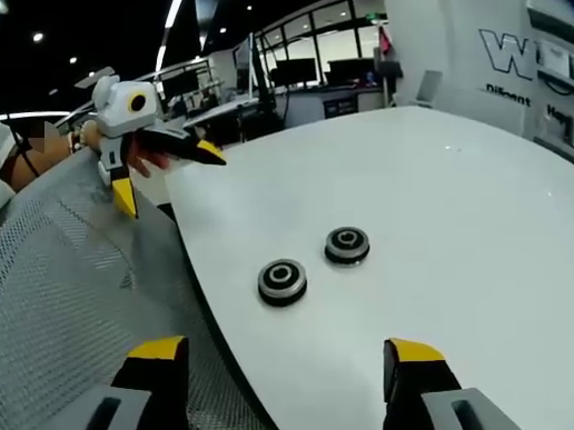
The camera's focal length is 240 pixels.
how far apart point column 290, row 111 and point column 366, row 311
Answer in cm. Straight line: 224.4 centimetres.
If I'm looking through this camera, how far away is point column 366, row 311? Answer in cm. I'd estimate 17.3 centimetres.
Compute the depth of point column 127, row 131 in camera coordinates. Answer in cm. About 23.7 centimetres.
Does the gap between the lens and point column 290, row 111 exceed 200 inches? No
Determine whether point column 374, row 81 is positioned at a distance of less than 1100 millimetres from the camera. No
